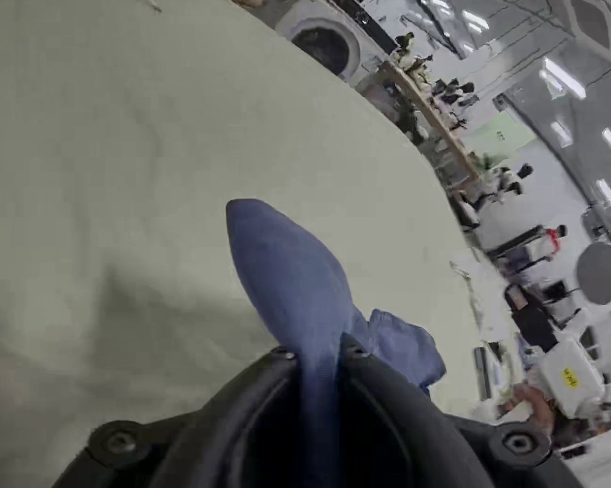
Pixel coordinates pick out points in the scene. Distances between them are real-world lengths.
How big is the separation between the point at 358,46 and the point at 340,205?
1.249 m

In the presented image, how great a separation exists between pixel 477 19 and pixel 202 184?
8.980 meters

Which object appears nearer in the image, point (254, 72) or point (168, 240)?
point (168, 240)

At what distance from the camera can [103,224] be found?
0.611 feet

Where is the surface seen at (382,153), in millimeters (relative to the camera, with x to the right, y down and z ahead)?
(241, -278, 777)

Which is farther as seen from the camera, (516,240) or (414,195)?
(516,240)

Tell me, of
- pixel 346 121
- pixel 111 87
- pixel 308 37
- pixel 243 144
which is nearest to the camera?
pixel 111 87

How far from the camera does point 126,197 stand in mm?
209

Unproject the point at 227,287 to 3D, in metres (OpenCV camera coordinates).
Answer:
(-0.076, 0.043, 0.254)

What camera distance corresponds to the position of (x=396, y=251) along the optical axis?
534 millimetres

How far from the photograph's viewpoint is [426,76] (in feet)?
17.950

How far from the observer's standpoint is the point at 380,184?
63.9cm

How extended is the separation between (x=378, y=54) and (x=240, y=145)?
1355 millimetres

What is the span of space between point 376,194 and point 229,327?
0.462 metres

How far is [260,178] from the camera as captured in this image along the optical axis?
34.7 centimetres

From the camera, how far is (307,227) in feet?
1.221

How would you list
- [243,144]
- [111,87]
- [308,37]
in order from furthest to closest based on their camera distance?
[308,37] → [243,144] → [111,87]

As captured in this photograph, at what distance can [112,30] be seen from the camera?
0.235m

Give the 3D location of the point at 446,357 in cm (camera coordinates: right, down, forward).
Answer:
(29.9, 25.1, 49.6)

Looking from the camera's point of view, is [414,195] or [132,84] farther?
[414,195]

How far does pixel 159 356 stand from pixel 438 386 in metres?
0.486

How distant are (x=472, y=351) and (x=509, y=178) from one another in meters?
3.891

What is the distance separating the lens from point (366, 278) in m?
0.421
